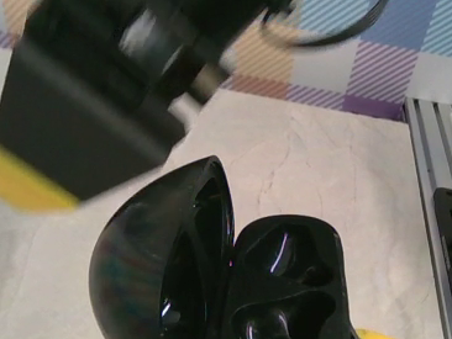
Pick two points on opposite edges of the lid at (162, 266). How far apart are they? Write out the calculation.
Real size ≈ 2.1 cm
Endpoints: (94, 251), (223, 281)
Size in the image = √((223 - 94)² + (281 - 251)²) = 132 px
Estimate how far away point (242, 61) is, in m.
0.73
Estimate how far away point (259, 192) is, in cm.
52.4
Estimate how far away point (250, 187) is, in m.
0.53
